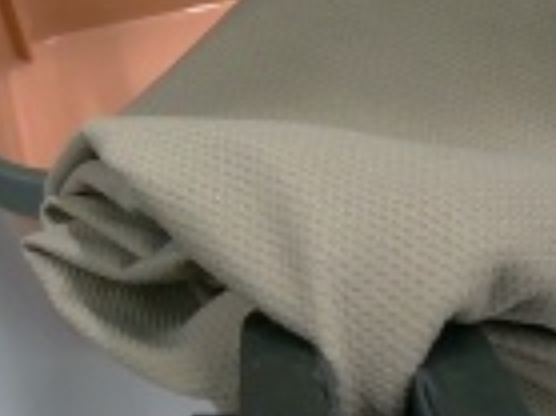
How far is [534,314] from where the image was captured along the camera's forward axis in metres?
0.102

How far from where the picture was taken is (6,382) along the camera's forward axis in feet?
0.926

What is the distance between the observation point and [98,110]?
37.3cm

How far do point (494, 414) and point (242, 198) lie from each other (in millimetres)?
37

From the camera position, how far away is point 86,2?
393mm

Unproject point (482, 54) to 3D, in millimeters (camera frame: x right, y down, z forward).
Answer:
(36, -27, 159)

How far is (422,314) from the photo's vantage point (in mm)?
91

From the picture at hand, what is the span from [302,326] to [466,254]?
0.063 feet

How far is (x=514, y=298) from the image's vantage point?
3.84 inches

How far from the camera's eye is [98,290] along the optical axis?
126 mm

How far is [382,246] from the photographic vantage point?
0.308 ft

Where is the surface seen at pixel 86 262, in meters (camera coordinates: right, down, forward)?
(-0.028, 0.008, 0.125)

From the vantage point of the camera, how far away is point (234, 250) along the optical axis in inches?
3.77

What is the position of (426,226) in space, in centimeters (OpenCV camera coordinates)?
(1.6, 0.2, 9.5)
